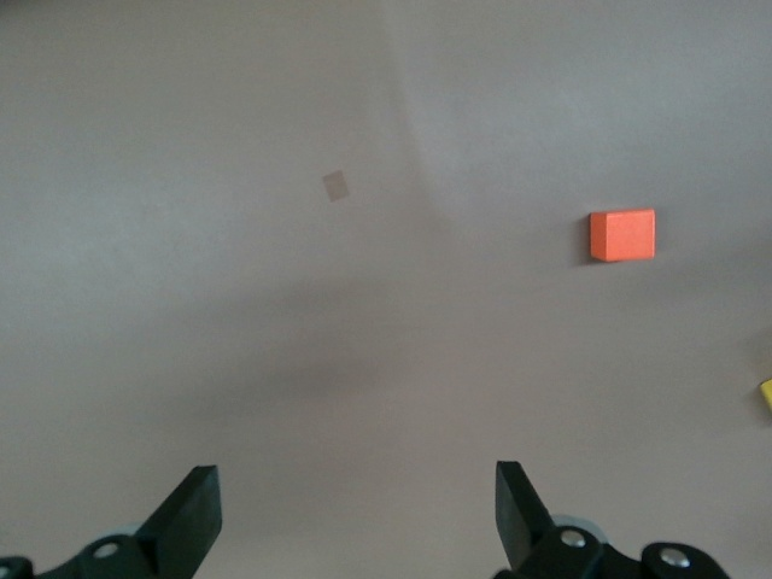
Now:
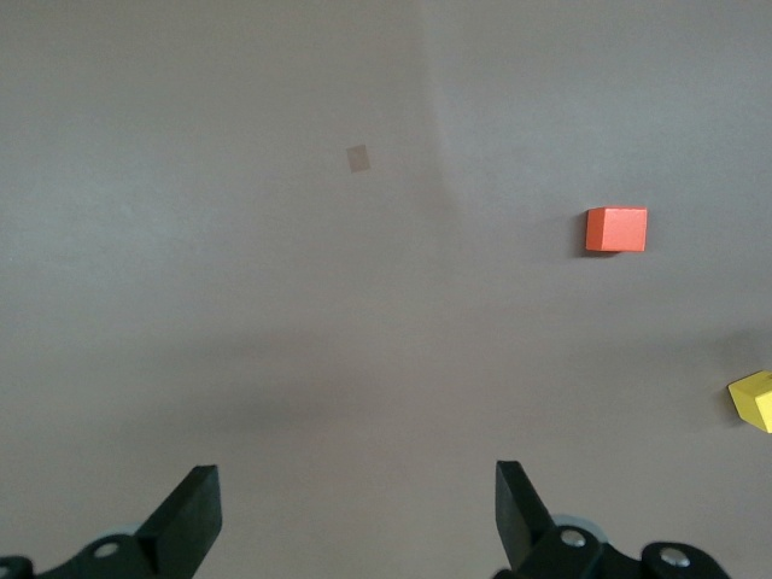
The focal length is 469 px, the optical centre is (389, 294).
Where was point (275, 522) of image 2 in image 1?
[299, 554]
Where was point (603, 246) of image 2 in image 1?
[608, 255]
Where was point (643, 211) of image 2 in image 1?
[650, 214]
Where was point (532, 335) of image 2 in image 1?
[540, 351]
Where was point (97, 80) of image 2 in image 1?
[59, 135]
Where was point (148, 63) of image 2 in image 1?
[108, 111]
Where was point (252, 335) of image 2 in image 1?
[252, 377]
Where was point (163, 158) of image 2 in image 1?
[137, 208]
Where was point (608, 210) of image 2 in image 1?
[610, 216]
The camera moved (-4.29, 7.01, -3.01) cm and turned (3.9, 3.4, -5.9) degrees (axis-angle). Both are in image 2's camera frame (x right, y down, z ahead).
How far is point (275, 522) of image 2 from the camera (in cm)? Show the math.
Match in image 1: (299, 554)
Lens distortion: small
Corrected for the turn = (299, 554) rotated by (-3.9, -3.4, 5.9) degrees = (236, 589)
Shift in y = 589 - 522 = 67 px
Pixels from centre = 589 - 294 = 295 px
Depth = (focal length * move down - pixels from centre * move ahead) / shift = (469 * 7.01 - 295 * (-3.01)) / 67 = (3287.69 - (-887.95)) / 67 = 4175.64 / 67 = 62.3 cm
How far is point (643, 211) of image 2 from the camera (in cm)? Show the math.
Match in image 1: (650, 214)
Lens distortion: small
Corrected for the turn = (650, 214) rotated by (-3.9, -3.4, 5.9) degrees = (618, 273)
Shift in y = 273 - 211 = 62 px
Pixels from centre = 273 - 294 = -21 px
Depth = (focal length * move down - pixels from centre * move ahead) / shift = (469 * 7.01 - (-21) * (-3.01)) / 62 = (3287.69 - 63.21) / 62 = 3224.48 / 62 = 52.0 cm
